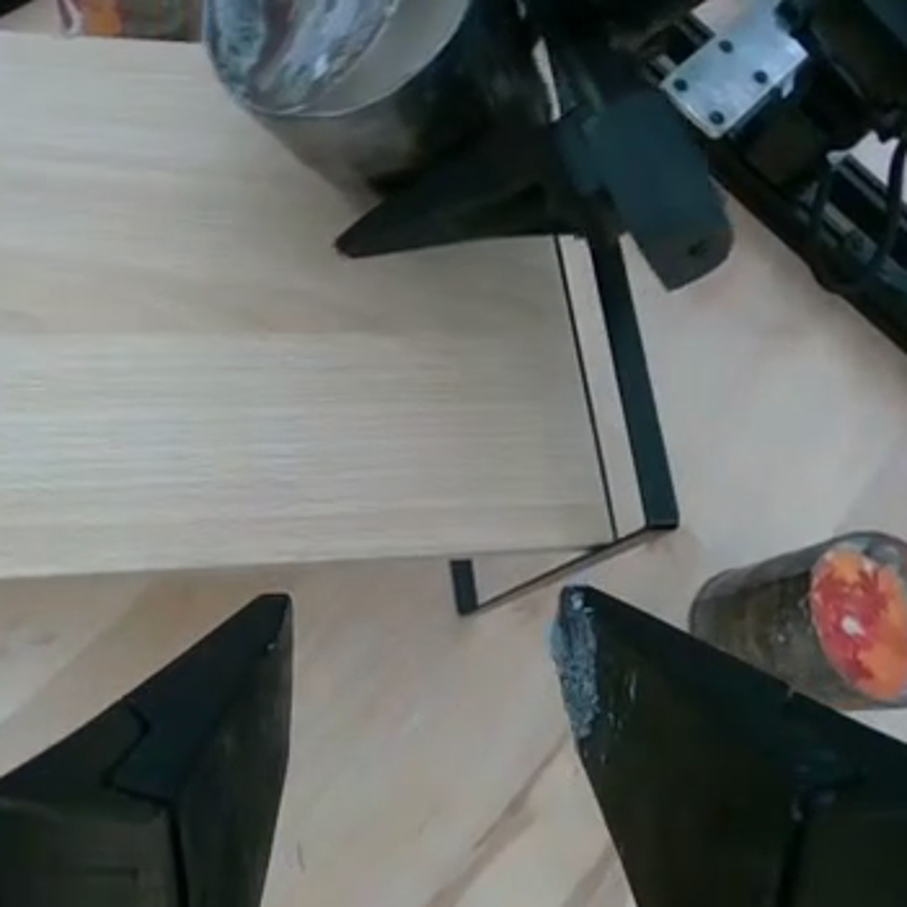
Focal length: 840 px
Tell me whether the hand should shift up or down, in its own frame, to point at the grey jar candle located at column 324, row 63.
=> up
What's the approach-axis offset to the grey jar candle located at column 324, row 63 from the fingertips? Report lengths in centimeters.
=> 14.7 centimeters
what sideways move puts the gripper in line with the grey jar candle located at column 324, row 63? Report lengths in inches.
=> left 0.6 inches
